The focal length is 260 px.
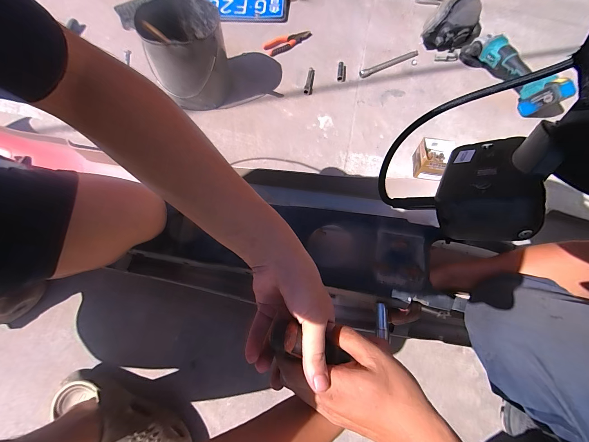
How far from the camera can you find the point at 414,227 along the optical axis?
0.457 m

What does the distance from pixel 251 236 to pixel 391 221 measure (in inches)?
12.08

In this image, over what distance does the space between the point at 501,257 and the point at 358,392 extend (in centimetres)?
36.7

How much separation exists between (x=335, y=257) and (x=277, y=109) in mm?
628

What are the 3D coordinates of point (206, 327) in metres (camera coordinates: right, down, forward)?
(-0.204, 0.246, 0.608)

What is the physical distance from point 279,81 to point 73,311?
89.7 centimetres

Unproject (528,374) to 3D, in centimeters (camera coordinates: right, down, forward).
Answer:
(27.0, 17.7, 30.4)

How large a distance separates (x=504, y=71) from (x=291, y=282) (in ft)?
3.569

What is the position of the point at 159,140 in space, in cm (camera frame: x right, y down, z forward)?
(-11.4, -6.7, 22.2)

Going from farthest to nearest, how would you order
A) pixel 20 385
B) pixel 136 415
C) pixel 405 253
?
pixel 20 385 → pixel 136 415 → pixel 405 253

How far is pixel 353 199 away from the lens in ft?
1.916

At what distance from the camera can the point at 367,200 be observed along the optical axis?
0.579 meters

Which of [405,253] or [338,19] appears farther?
[338,19]

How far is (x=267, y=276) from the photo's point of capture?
254 mm

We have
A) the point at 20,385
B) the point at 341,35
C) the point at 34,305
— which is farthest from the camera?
the point at 341,35

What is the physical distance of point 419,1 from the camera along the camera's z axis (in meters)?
1.081

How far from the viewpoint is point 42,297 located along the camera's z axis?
0.616 metres

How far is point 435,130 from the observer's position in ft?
2.776

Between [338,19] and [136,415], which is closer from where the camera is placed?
[136,415]

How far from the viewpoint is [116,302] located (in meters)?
0.622

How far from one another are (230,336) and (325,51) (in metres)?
0.987

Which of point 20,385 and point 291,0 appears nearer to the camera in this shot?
point 20,385

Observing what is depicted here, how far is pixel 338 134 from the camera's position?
837 millimetres
